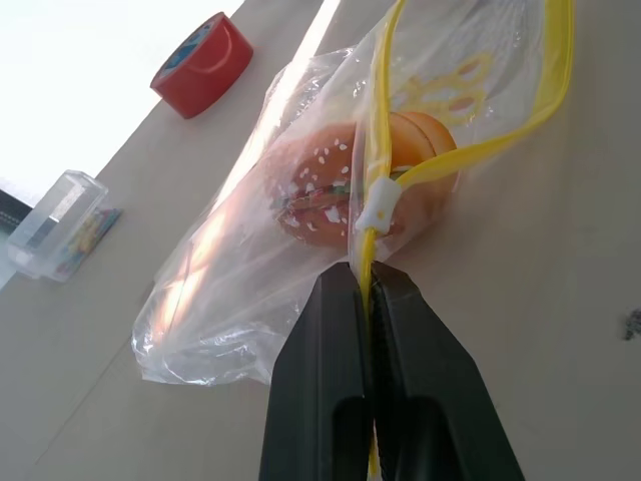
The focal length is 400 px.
distance camera the point at 398,315
Round it.

Roughly 3in

distance camera the point at 418,345
Round it.

Roughly 3in

distance camera the point at 496,176
Round it.

Roughly 6in

